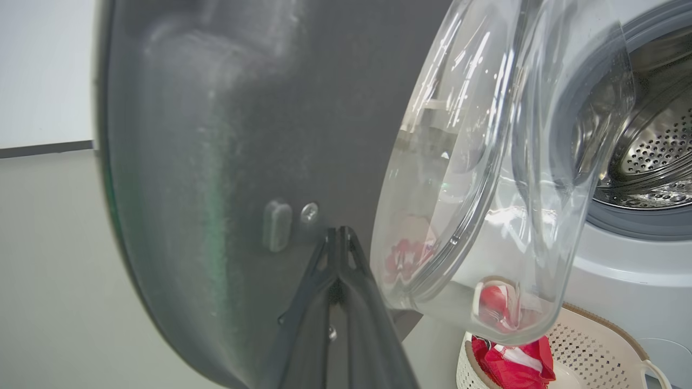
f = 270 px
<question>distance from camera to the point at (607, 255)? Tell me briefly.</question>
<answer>The point at (607, 255) sits 42.3 centimetres from the camera.</answer>
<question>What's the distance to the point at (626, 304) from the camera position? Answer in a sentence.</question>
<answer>The distance between the lens and the point at (626, 304) is 42.5 centimetres.</answer>
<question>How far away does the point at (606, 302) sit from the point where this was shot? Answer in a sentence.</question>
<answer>The image puts the point at (606, 302) at a depth of 43.9 centimetres.</answer>
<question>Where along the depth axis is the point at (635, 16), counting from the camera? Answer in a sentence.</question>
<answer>The image puts the point at (635, 16) at a depth of 28.1 centimetres.</answer>
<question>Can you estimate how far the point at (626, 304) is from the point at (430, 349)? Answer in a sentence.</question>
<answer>Measured point to point, the point at (430, 349) and the point at (626, 304) are 33.8 centimetres apart.</answer>
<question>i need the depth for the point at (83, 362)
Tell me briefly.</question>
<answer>The scene depth at the point at (83, 362) is 46.5 centimetres.</answer>
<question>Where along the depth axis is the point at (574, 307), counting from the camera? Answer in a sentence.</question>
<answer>From the look of it, the point at (574, 307) is 46.2 centimetres from the camera.</answer>
